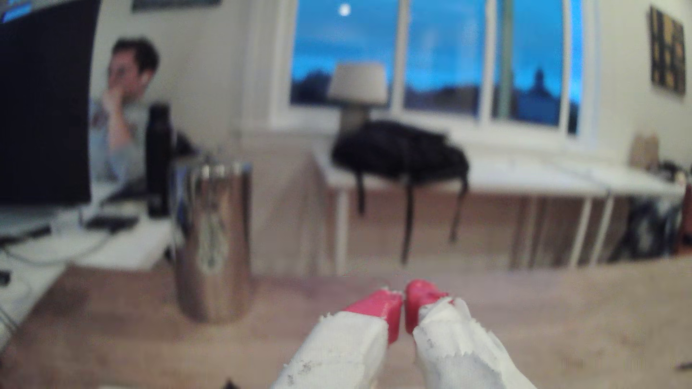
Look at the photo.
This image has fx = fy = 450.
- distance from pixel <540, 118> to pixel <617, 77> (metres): 0.339
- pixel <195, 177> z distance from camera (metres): 0.317
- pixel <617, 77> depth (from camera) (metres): 1.140
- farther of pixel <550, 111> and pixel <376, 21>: pixel <550, 111>
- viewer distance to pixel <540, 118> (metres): 1.181
